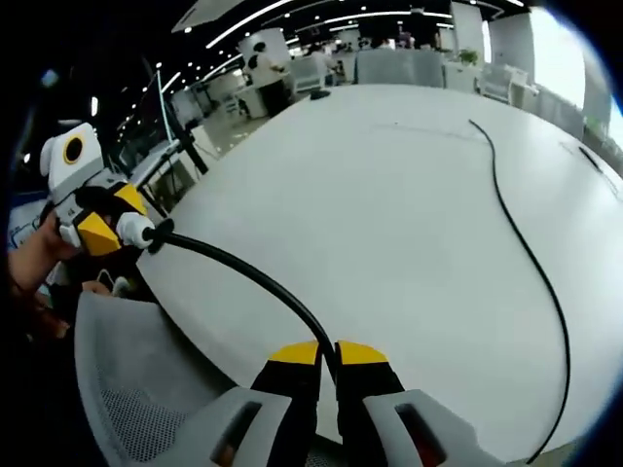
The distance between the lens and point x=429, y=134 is 374 mm.
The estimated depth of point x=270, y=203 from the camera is 348 mm.
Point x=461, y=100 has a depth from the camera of 512 mm.
